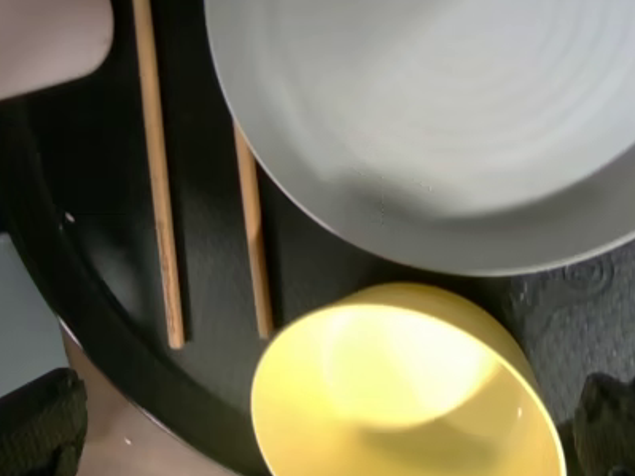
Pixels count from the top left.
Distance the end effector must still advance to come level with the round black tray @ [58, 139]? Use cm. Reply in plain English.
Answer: In the pointing direction, the distance still to close between the jaws and the round black tray @ [58, 139] is 19.0 centimetres.
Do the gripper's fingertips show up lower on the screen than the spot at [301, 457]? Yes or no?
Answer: No.
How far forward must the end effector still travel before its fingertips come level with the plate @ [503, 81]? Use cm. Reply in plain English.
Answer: Moving straight along its axis, the tool tip reaches the level of the plate @ [503, 81] after 11.1 centimetres.
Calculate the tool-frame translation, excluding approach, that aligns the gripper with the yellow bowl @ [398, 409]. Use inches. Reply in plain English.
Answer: The in-plane displacement from the gripper axis to the yellow bowl @ [398, 409] amounts to 1.3 inches to the right and 4.4 inches down.
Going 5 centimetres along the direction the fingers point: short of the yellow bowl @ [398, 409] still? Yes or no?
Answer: Yes.
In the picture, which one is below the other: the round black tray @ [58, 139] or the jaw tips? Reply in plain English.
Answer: In the picture, the jaw tips are below the round black tray @ [58, 139].
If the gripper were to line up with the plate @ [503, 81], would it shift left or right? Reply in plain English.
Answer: With respect to the fingers, the plate @ [503, 81] is located on the right.
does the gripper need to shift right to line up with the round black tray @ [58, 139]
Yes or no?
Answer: No.
